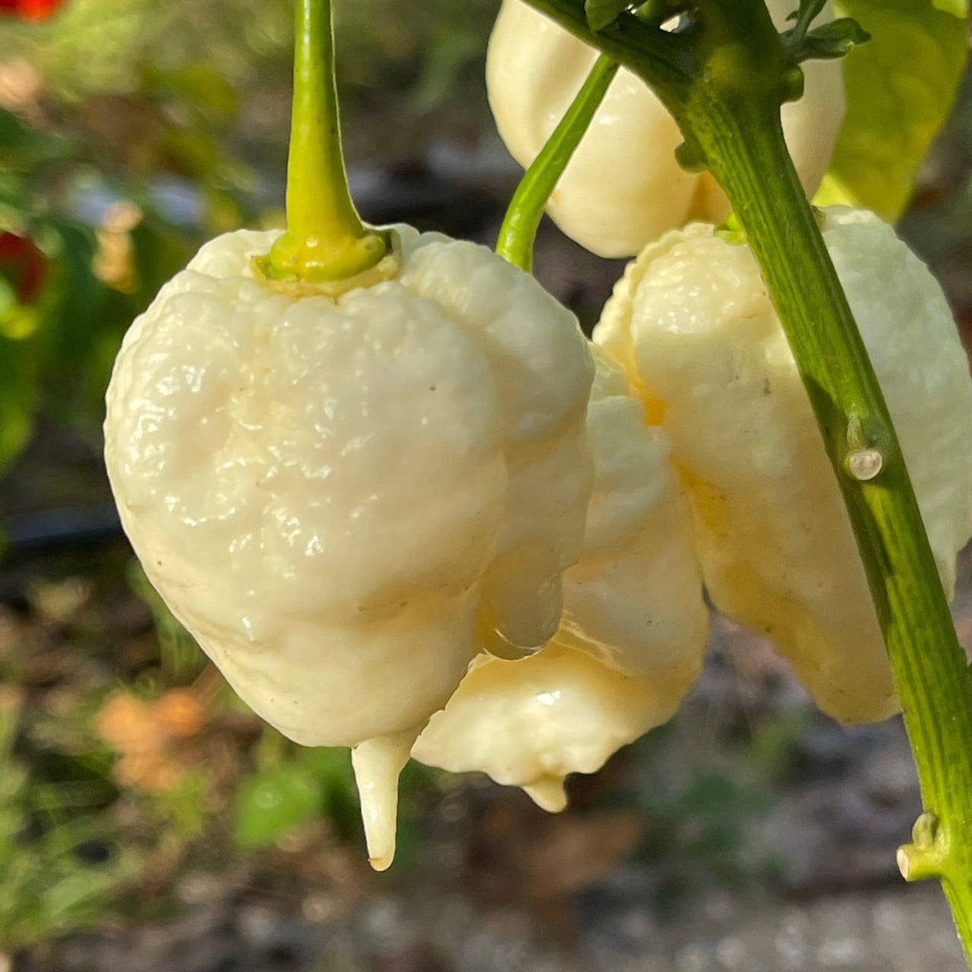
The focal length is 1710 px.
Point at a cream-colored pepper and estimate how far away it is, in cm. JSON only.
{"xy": [353, 484], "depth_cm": 13.8}
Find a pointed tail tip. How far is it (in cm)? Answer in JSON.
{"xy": [381, 791], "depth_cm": 15.0}
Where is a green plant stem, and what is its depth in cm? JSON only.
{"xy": [550, 167], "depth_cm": 16.8}
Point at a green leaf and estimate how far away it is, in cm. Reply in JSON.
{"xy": [275, 804], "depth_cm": 47.2}
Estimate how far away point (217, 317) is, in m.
0.144
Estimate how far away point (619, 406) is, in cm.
16.6
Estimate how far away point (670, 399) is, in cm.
17.3
